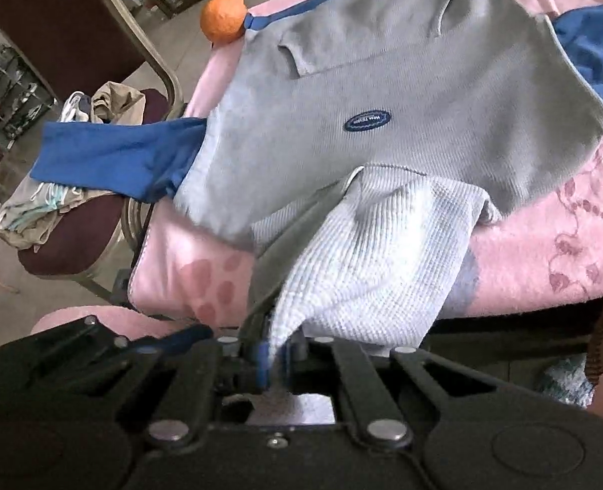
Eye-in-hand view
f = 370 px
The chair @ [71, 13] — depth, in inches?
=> approx. 20.4 inches
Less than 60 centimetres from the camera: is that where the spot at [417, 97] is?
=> yes
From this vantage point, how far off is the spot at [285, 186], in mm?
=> approx. 399 millimetres
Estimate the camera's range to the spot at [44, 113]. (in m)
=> approx. 3.246 metres
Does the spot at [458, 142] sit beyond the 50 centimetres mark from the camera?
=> no
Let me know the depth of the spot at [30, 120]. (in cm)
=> approx. 320.9 centimetres
